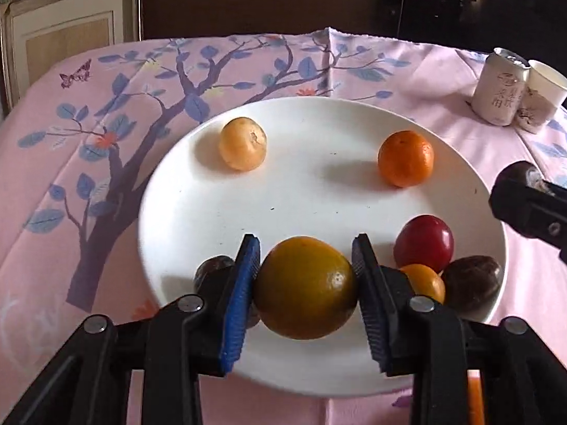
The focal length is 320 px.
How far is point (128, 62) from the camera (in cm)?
39.8
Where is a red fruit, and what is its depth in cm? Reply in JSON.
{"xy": [425, 242], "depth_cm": 17.9}
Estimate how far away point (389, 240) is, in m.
0.22
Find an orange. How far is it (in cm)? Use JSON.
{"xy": [406, 157], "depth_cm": 24.0}
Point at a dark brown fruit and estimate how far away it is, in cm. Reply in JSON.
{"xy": [471, 283], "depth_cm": 15.7}
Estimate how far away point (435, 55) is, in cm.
48.9
